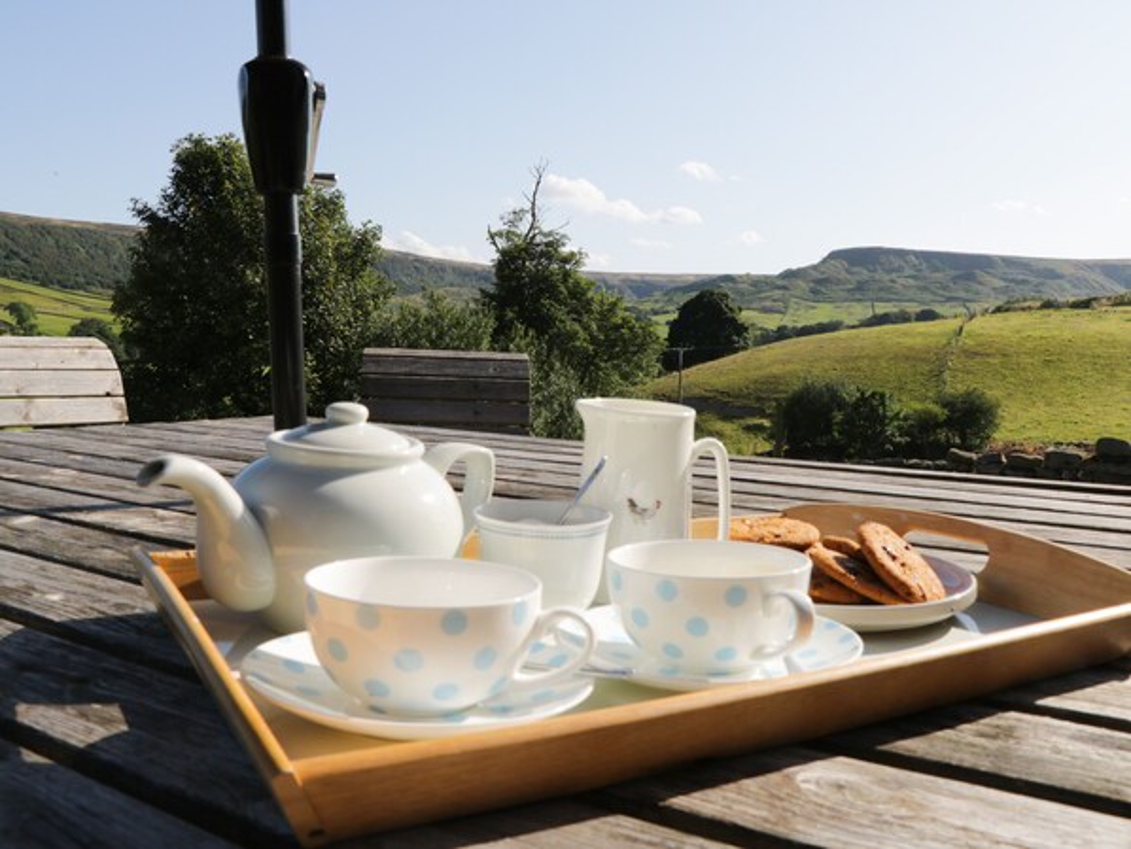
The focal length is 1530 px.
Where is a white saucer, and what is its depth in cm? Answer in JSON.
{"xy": [343, 711], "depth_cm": 70.4}
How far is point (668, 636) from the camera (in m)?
0.758
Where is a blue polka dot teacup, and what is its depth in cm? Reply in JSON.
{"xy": [430, 632], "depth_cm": 68.9}
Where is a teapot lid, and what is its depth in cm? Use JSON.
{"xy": [343, 439], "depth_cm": 86.5}
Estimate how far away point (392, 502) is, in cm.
84.9
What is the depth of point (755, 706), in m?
0.720
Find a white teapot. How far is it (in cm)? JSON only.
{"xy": [322, 509], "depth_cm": 83.5}
